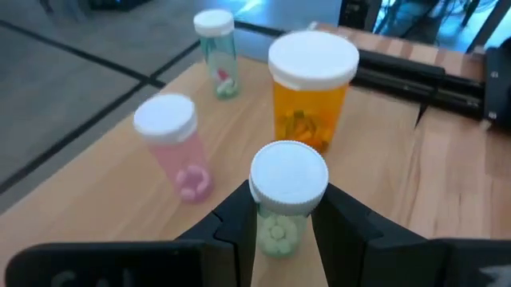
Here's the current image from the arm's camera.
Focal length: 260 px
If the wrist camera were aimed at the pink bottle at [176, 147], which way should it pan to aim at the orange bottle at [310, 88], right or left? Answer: right
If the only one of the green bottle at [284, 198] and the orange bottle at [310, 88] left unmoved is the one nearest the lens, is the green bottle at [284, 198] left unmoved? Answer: yes
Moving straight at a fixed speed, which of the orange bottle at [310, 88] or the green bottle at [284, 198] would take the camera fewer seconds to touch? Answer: the green bottle
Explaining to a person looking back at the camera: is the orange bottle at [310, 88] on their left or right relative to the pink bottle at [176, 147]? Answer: left
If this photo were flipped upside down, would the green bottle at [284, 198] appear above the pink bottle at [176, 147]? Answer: yes
